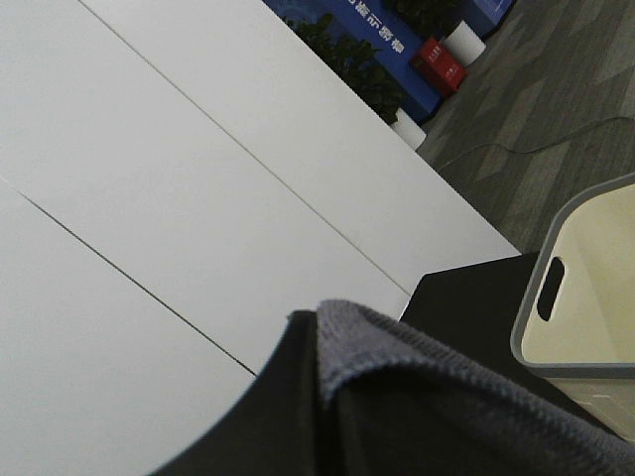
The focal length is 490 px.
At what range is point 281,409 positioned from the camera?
7.6cm

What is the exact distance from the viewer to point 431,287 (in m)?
1.164

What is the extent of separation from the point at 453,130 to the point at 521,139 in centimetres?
116.3

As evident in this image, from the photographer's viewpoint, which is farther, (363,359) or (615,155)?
(615,155)

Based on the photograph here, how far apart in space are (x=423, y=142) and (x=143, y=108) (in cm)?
395.1

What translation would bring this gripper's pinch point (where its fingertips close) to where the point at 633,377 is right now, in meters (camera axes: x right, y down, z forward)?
(0.259, 0.100, 0.281)

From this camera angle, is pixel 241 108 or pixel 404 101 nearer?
pixel 241 108

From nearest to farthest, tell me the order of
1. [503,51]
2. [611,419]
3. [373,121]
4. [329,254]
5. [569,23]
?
[611,419]
[329,254]
[373,121]
[569,23]
[503,51]

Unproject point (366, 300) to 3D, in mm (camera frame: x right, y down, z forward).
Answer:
(122, 202, 1167)

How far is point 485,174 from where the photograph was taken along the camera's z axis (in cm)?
326.2

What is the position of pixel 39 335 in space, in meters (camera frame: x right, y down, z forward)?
(-0.486, 0.210, 0.870)

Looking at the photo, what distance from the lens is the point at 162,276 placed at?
99.4cm

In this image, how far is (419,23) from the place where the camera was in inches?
201.40

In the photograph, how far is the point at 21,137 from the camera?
3.175ft

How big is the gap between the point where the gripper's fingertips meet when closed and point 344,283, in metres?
1.051

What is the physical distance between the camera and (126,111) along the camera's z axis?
1.084m

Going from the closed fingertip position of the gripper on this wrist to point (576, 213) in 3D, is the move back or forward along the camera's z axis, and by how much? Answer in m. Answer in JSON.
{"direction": "forward", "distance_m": 0.483}

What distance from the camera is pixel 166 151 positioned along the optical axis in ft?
3.588

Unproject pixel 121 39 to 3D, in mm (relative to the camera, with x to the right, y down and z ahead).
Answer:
(-448, -410, 1141)

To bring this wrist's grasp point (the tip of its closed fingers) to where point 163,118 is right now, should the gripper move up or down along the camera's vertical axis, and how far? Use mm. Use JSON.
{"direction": "up", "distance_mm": 254}

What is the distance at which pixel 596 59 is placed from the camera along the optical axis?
307.2 cm

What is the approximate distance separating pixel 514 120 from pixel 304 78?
8.347 feet

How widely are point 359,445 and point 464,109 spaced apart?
4.664 metres

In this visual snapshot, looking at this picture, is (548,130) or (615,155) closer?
(615,155)

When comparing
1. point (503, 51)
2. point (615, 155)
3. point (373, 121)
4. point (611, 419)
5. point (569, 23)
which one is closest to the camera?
point (611, 419)

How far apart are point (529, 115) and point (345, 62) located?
6.131ft

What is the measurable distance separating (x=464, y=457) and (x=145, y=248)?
3.307 feet
